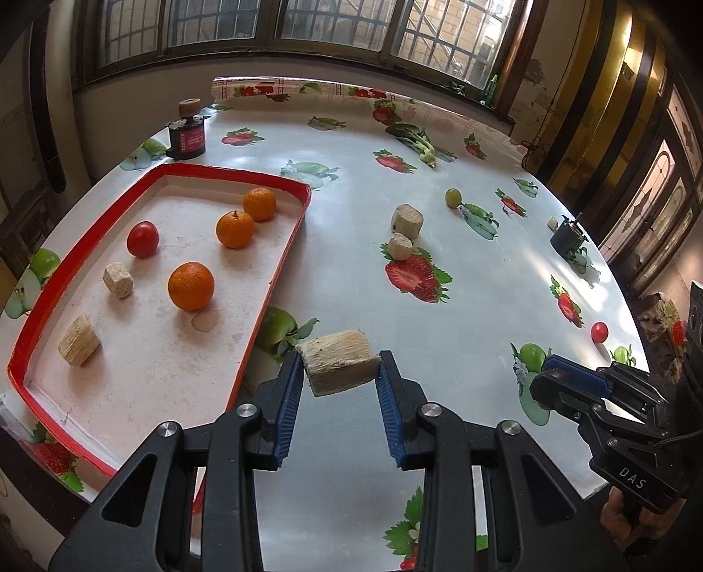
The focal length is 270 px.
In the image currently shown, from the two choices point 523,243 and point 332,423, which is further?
point 523,243

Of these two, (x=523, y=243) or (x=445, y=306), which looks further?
(x=523, y=243)

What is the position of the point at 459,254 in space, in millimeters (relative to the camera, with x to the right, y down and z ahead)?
(145, -40, 298)

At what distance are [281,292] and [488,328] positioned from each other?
20.0 cm

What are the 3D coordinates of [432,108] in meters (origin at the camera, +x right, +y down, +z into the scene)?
(0.240, -0.457, 0.544)

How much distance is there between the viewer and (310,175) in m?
0.343

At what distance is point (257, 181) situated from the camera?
0.907ft

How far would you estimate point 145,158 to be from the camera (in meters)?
0.302

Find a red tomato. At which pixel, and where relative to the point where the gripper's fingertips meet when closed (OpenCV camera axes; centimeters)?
(143, 239), offset (-17.4, -7.9, 6.4)

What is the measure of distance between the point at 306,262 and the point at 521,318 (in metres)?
0.244

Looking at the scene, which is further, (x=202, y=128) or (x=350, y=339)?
(x=202, y=128)

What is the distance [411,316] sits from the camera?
0.229 meters

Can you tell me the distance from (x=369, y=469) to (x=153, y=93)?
183.1 cm

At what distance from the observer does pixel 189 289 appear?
0.169m

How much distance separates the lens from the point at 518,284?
292 millimetres

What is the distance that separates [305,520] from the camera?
0.117 metres

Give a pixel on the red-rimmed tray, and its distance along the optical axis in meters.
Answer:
[229,173], 0.271 meters

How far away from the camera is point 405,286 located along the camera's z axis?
0.250 m

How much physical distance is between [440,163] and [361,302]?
411mm
